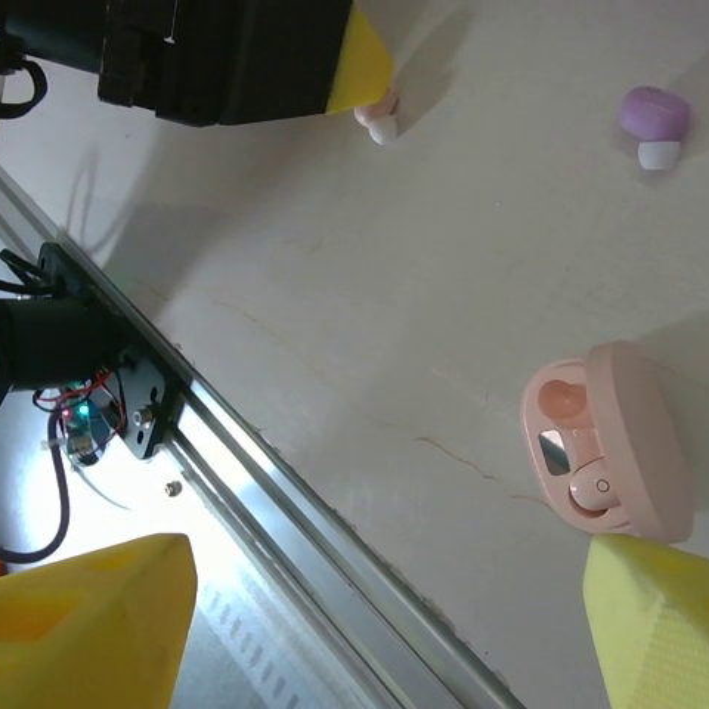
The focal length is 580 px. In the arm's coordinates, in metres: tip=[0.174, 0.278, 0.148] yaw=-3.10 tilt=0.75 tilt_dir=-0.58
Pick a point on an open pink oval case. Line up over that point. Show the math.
Open pink oval case: at (622, 443)
Spot straight below the gripper: (609, 441)
Offset right in the image ≈ 0.013 m
Offset up in the image ≈ 0.006 m
Image right, in the arm's axes = (cos(yaw), sin(yaw)) = (cos(-3.10), sin(-3.10)) = (-0.999, -0.042)
Image up, in the arm's axes = (-sin(yaw), cos(yaw)) = (0.042, -0.999)
Move = offset right × image right + offset up × image up = 0.013 × (-0.999, -0.042) + 0.006 × (0.042, -0.999) = (-0.013, -0.007) m
New position = tip + move = (0.174, 0.278) + (-0.013, -0.007) = (0.161, 0.271) m
Distance to move = √((-0.013)² + (-0.007)²) = 0.015 m
Lined up before the move (within 0.02 m)? 0.015 < 0.02, so yes
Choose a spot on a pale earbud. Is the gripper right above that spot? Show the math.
Pale earbud: at (381, 124)
Spot straight below the gripper: (609, 441)
Offset right in the image ≈ -0.102 m
Offset up in the image ≈ 0.123 m
Image right, in the arm's axes = (cos(yaw), sin(yaw)) = (cos(-3.10), sin(-3.10)) = (-0.999, -0.042)
Image up, in the arm's axes = (-sin(yaw), cos(yaw)) = (0.042, -0.999)
Move = offset right × image right + offset up × image up = -0.102 × (-0.999, -0.042) + 0.123 × (0.042, -0.999) = (0.107, -0.119) m
New position = tip + move = (0.174, 0.278) + (0.107, -0.119) = (0.281, 0.159) m
Distance to move = √(0.107² + (-0.119)²) = 0.160 m
Lined up (within 0.02 m)? 0.160 ≥ 0.02, so no
